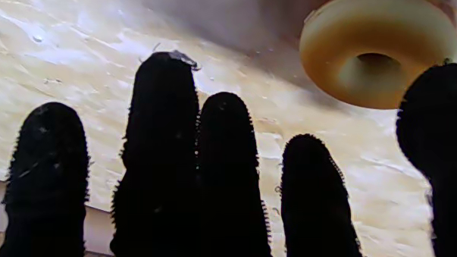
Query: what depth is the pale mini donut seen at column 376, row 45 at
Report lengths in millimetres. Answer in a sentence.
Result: The range from the camera to the pale mini donut seen at column 376, row 45 is 117 mm.
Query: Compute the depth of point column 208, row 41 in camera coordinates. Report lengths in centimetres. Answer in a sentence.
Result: Measured from the camera, point column 208, row 41 is 17.1 cm away.
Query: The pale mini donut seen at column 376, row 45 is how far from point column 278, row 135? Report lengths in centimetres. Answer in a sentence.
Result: Measured point to point, point column 278, row 135 and the pale mini donut seen at column 376, row 45 are 11.1 cm apart.
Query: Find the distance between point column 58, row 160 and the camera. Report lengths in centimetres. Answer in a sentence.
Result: Along the camera's viewing axis, point column 58, row 160 is 9.6 cm out.
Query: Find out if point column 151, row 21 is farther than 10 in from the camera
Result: nope
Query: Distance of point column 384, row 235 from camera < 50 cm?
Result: yep
